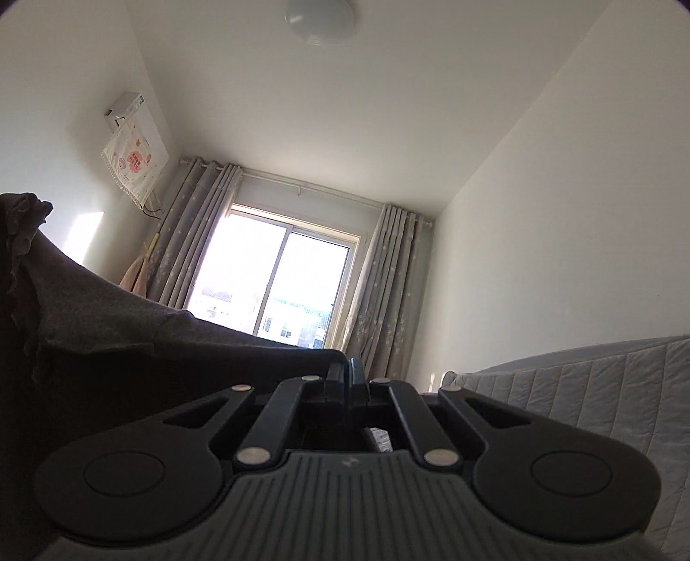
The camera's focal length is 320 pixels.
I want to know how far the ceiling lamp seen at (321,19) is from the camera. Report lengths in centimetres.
134.7 centimetres
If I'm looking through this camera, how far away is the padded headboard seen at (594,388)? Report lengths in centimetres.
66.5 centimetres
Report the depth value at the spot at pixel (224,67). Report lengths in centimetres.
180.8 centimetres
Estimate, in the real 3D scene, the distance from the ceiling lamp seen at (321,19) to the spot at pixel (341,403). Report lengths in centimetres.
199.9 centimetres
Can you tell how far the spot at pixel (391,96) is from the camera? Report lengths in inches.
73.7 inches
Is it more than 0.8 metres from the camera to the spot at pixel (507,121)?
yes
